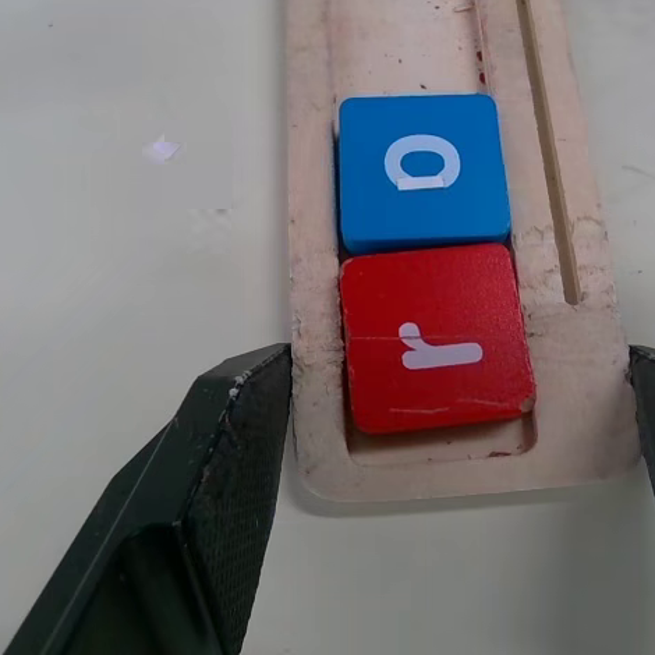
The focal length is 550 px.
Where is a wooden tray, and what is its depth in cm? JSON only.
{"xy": [358, 41], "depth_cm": 12.0}
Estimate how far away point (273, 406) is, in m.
0.084
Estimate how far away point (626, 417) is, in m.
0.098
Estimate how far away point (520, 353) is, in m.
0.096
